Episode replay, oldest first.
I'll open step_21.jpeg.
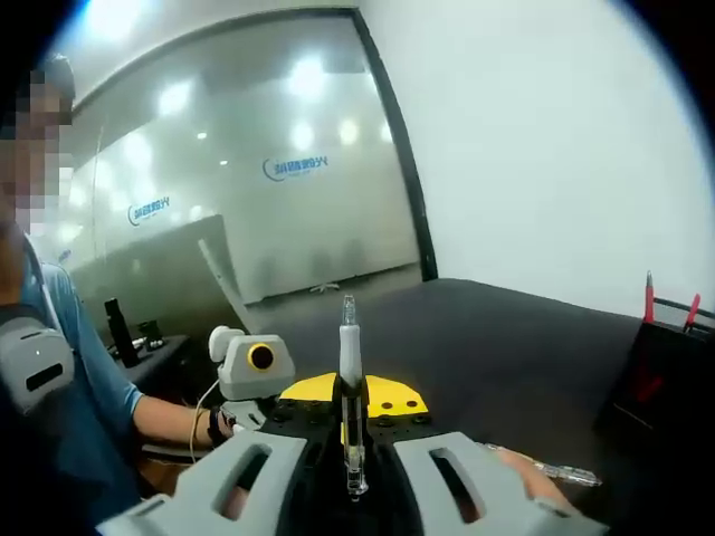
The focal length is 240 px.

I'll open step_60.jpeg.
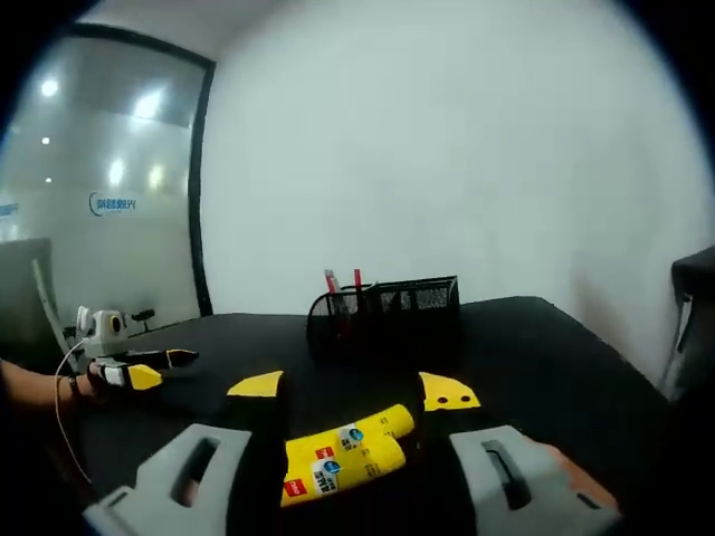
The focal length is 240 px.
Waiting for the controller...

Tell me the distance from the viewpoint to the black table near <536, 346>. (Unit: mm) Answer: 237 millimeters
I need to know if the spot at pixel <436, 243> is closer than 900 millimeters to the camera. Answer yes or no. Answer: yes
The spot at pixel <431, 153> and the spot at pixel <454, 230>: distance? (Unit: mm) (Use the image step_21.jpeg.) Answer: 285 millimeters
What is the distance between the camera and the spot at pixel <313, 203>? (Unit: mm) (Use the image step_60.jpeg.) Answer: 684 millimeters
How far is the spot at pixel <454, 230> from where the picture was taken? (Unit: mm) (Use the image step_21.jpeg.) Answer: 747 millimeters
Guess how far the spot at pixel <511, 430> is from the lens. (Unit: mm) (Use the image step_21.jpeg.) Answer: 160 millimeters
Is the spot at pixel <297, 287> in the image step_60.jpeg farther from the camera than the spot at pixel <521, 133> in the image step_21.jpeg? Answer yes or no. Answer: yes
